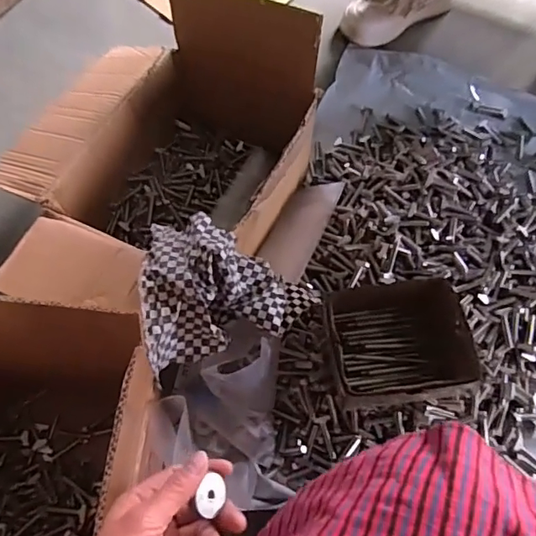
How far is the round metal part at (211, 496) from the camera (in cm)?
35.4
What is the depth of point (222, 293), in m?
0.557
